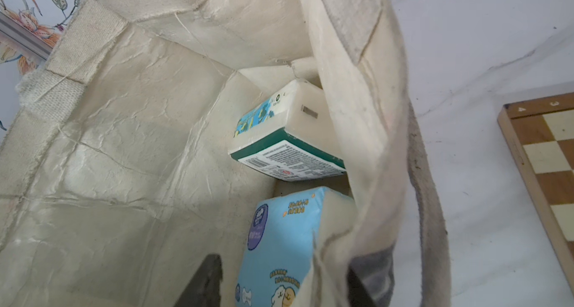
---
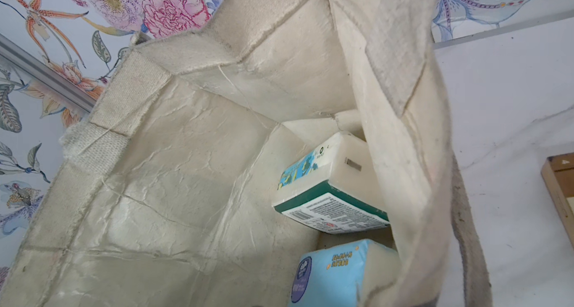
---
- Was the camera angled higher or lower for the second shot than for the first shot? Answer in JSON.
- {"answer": "higher"}
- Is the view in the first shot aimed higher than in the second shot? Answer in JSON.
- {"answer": "no"}
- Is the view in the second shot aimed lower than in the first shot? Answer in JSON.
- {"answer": "no"}
